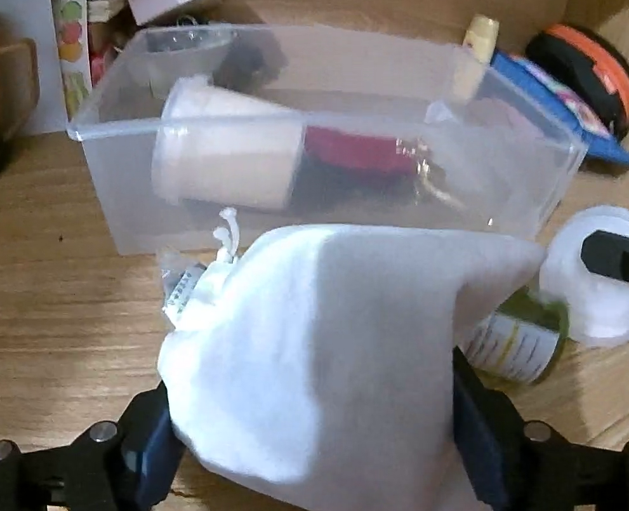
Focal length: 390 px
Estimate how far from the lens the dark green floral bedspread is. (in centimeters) dark green floral bedspread not visible
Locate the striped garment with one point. not visible
Find the white cup. Give the pixel, then the depth in centimeters. [227, 154], 14.7 cm
Find the white drawstring pouch. Give the pixel, then the depth in centimeters. [335, 351], 8.4 cm
